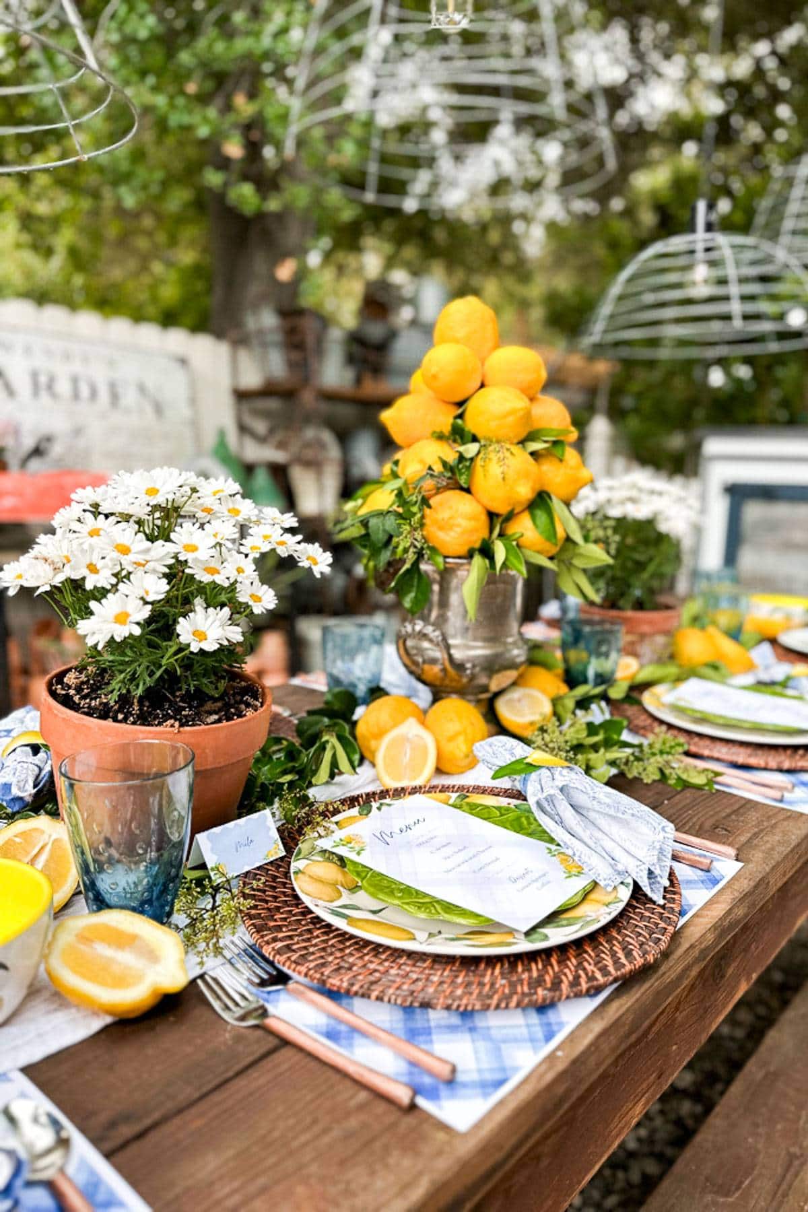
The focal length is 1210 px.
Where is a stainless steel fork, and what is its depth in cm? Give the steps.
Pixel: (333, 1008)
Edges: (224, 948), (452, 1076)
Apparent span = √((452 − 224)² + (1076 − 948)²) = 261 px
Real span ≈ 18.4 cm
Distance from the camera = focal length × real span ÷ apparent span = 1210 × 18.4 ÷ 261 = 85.3 cm
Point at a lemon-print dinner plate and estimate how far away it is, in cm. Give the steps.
Pixel: (431, 914)
Edges: (295, 887), (621, 907)
Apparent span = √((621 − 295)² + (907 − 887)²) = 327 px
Real span ≈ 24.6 cm
Distance from the camera = focal length × real span ÷ apparent span = 1210 × 24.6 ÷ 327 = 91.0 cm
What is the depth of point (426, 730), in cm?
125.6
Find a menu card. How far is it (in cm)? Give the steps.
Pixel: (460, 860)
Edges: (320, 839), (574, 892)
Apparent span = √((574 − 320)² + (892 − 839)²) = 259 px
Real span ≈ 21.1 cm
Distance from the camera = focal length × real span ÷ apparent span = 1210 × 21.1 ÷ 259 = 98.6 cm
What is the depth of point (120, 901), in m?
0.913
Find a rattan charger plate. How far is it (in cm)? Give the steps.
Pixel: (450, 972)
Edges: (246, 925), (653, 961)
Apparent span = √((653 − 246)² + (961 − 925)²) = 409 px
Real span ≈ 29.3 cm
Distance from the camera = focal length × real span ÷ apparent span = 1210 × 29.3 ÷ 409 = 86.7 cm
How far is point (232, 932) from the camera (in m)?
0.937
